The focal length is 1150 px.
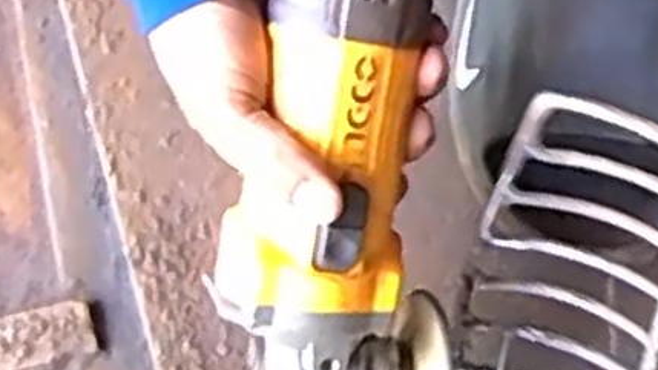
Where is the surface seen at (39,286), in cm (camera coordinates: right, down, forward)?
(-14.1, 5.0, 56.3)

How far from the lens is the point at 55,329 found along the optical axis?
54.2cm

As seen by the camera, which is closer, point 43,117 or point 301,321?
point 301,321

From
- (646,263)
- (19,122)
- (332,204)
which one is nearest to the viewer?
(332,204)

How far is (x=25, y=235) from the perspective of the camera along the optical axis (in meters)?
0.569

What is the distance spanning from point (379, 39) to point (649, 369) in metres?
0.167

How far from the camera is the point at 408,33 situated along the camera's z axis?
1.397 ft

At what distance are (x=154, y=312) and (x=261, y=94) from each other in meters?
0.149

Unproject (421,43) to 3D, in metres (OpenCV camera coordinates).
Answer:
(0.035, -0.053, 0.433)

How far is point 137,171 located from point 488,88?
17.1 cm

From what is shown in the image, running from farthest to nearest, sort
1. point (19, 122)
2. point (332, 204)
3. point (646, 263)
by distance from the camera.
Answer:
point (19, 122) → point (646, 263) → point (332, 204)

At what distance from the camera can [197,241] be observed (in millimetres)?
541

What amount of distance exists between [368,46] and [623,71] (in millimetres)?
146

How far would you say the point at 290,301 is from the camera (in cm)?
43.0

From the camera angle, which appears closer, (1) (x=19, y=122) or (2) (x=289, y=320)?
(2) (x=289, y=320)

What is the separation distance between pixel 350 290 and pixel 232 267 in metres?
0.049

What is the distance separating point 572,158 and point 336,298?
4.49 inches

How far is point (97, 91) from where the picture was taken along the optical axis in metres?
0.556

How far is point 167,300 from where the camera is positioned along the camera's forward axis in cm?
53.2

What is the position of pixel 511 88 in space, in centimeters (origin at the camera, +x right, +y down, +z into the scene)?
(8.3, -4.4, 52.3)

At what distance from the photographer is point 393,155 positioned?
43.6 centimetres

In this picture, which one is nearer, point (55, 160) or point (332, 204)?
point (332, 204)

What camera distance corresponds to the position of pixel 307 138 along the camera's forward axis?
16.58 inches
